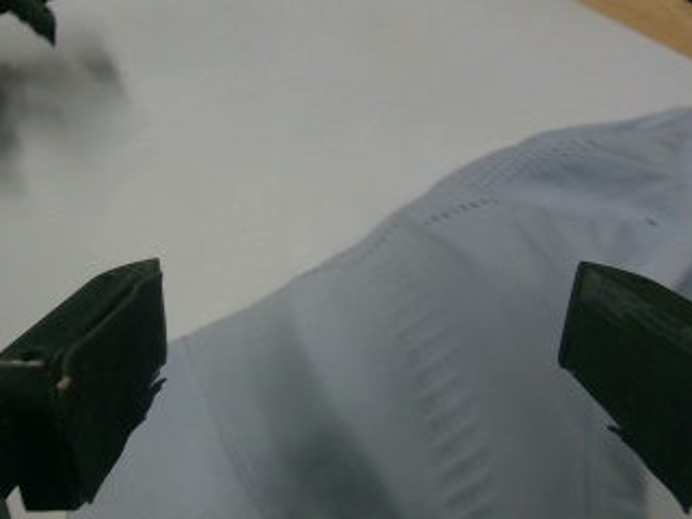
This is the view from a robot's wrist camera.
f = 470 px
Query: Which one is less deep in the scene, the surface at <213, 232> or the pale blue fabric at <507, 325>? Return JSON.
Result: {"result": "pale blue fabric at <507, 325>"}
